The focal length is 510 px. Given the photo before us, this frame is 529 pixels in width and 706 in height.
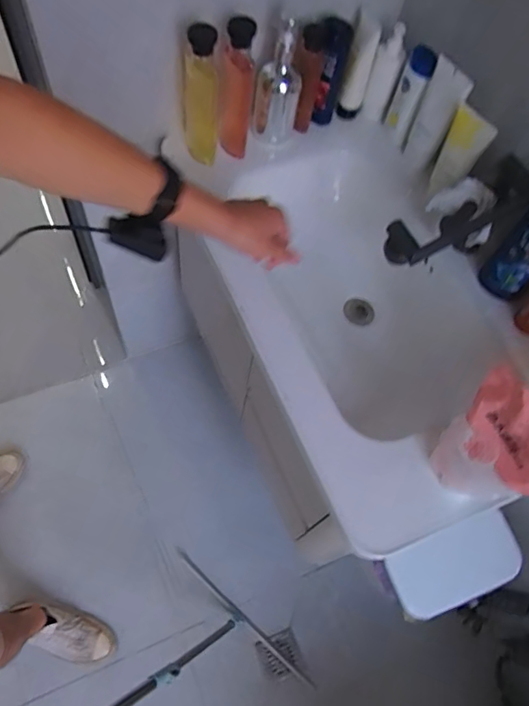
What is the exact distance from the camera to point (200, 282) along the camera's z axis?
3.887ft

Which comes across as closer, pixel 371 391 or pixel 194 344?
pixel 371 391

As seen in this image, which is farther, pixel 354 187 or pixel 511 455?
pixel 354 187

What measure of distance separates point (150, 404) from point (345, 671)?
105.5 centimetres

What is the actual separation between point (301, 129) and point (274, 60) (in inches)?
6.40

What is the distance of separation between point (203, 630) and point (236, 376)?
0.722 m

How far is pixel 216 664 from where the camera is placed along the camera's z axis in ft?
4.467

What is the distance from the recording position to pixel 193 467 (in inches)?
66.47

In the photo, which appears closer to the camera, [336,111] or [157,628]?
[336,111]

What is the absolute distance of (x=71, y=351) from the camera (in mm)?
1651

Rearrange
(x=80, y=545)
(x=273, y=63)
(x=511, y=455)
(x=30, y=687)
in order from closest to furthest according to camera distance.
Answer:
(x=511, y=455), (x=273, y=63), (x=30, y=687), (x=80, y=545)

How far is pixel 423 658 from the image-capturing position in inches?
58.97

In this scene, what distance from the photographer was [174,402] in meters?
1.688

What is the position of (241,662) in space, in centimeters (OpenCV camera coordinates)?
(-6.5, 85.7, 135.2)

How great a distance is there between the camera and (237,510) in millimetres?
1665

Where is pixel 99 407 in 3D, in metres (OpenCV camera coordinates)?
(-0.555, 0.187, 1.662)

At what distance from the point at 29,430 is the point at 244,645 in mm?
928

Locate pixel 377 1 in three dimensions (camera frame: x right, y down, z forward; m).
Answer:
(0.194, -0.611, 0.942)

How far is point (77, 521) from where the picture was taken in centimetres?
152.6

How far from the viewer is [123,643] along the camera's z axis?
4.406 feet

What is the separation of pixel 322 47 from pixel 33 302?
1168 millimetres

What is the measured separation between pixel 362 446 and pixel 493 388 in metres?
0.200

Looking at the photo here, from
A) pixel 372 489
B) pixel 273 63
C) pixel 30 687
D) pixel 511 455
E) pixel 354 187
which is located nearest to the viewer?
pixel 511 455
